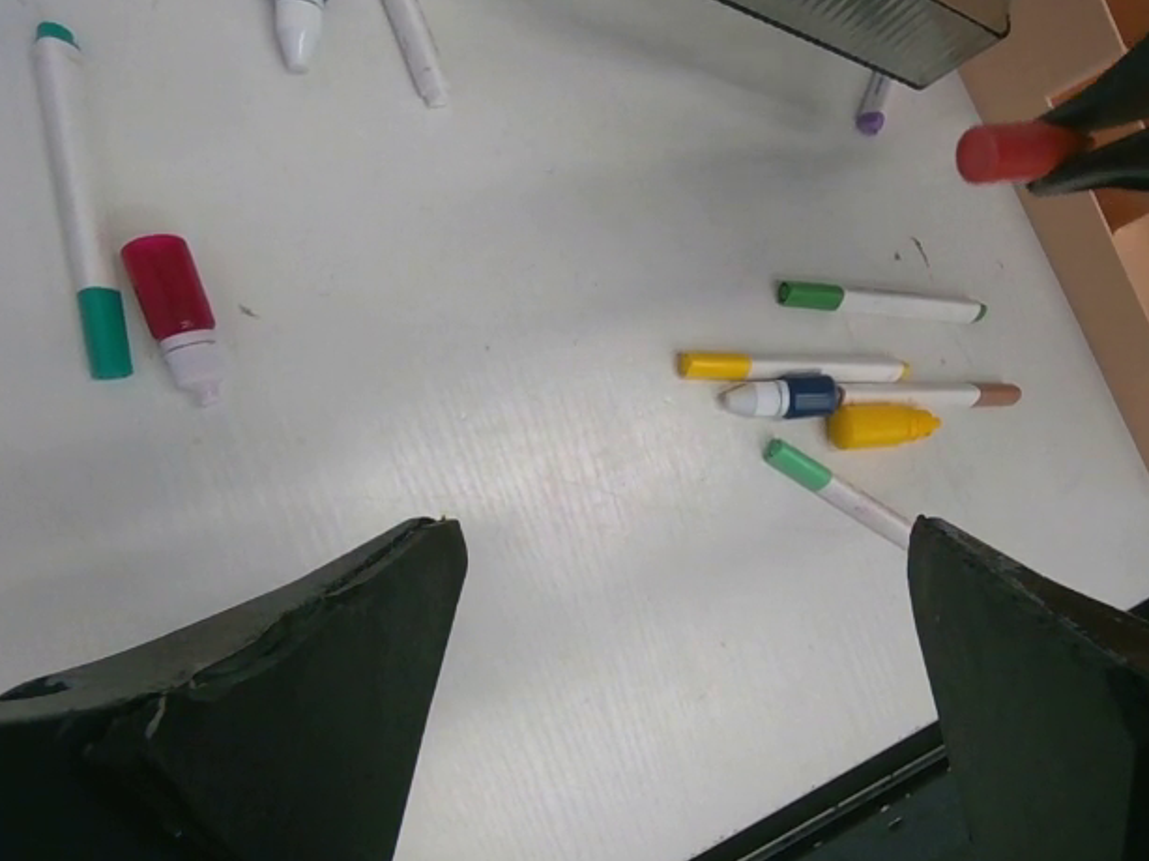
Q1. Sweeping your eyes across this photo in one direction, from which side, right or left, should you start so that the short red-capped marker at (x=156, y=255) is seen before the yellow marker at (x=867, y=423)?
A1. Left.

Q2. Starting at the short red-capped marker at (x=156, y=255) in the picture, which direction, left or right, leads horizontally to the yellow marker at (x=867, y=423)?
A2. Right.

